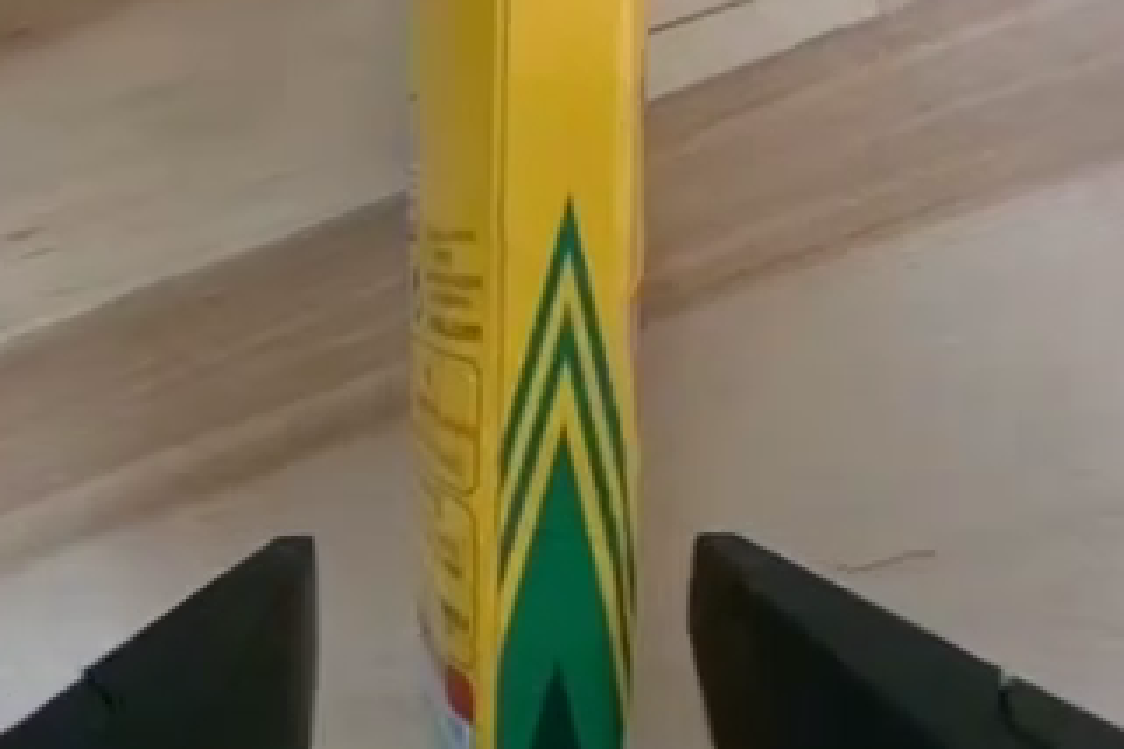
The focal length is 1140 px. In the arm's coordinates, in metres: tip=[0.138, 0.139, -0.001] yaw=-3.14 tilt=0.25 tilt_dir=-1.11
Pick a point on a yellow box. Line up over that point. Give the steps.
Yellow box: pixel (526, 369)
Where the gripper would land: (513, 576)
Error right in the picture ~ 0.002 m
Error up in the picture ~ 0.023 m
Picture right, in the arm's axes = (cos(yaw), sin(yaw)) = (cos(-3.14), sin(-3.14)) = (-1.000, -0.002)
Picture up, in the arm's axes = (-sin(yaw), cos(yaw)) = (0.002, -1.000)
Move = error right * picture right + error up * picture up = 0.002 * (-1.000, -0.002) + 0.023 * (0.002, -1.000) = (-0.002, -0.023) m
Goal = tip + move = (0.138, 0.139) + (-0.002, -0.023) = (0.136, 0.116) m
Distance to move = sqrt((-0.002)**2 + (-0.023)**2) = 0.023 m
Lined up before the move (within 0.02 m)? 0.023 >= 0.02, so no
